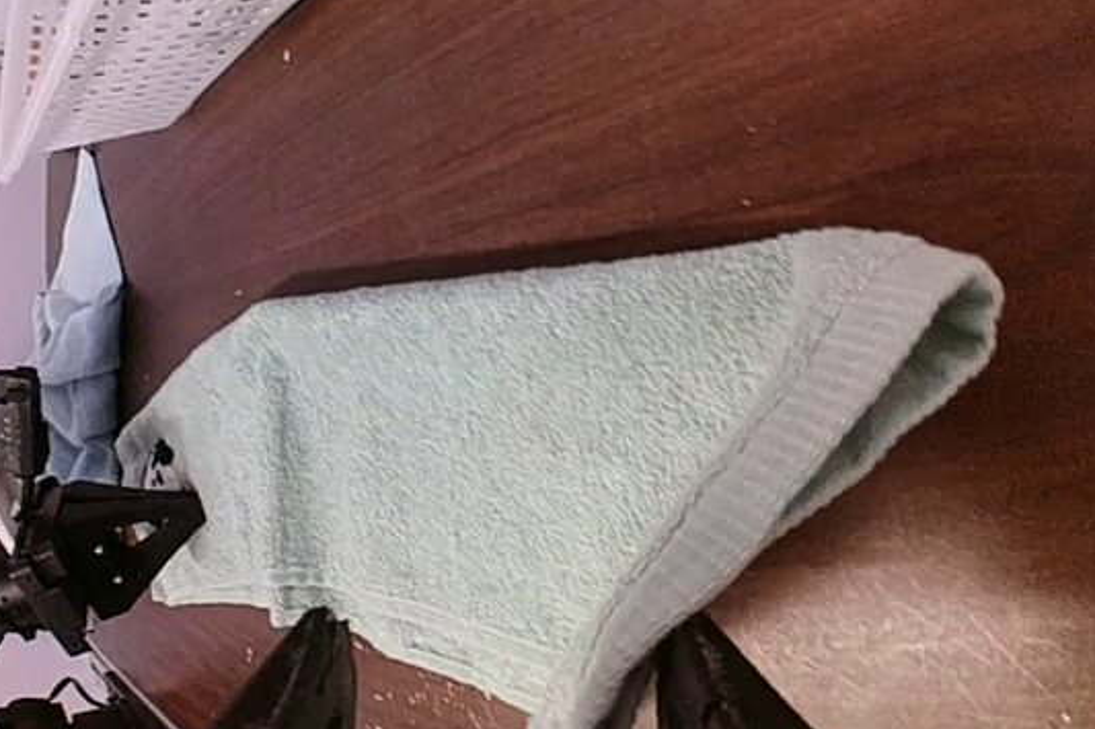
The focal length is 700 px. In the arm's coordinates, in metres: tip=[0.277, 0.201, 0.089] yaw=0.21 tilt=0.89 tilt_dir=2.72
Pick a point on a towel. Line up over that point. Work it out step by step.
Towel: at (514, 469)
Spot straight below the gripper: (743, 516)
Offset right in the image ~ -0.065 m
Offset up in the image ~ 0.005 m
Image right, in the arm's axes = (cos(yaw), sin(yaw)) = (cos(0.21), sin(0.21)) = (0.978, 0.208)
Image up, in the arm's axes = (-sin(yaw), cos(yaw)) = (-0.208, 0.978)
Move = offset right * image right + offset up * image up = -0.065 * (0.978, 0.208) + 0.005 * (-0.208, 0.978) = (-0.065, -0.009) m
Goal = tip + move = (0.277, 0.201) + (-0.065, -0.009) = (0.212, 0.192) m
Length of the move = sqrt((-0.065)**2 + (-0.009)**2) = 0.066 m
Lined up already (within 0.02 m)? 0.066 >= 0.02, so no
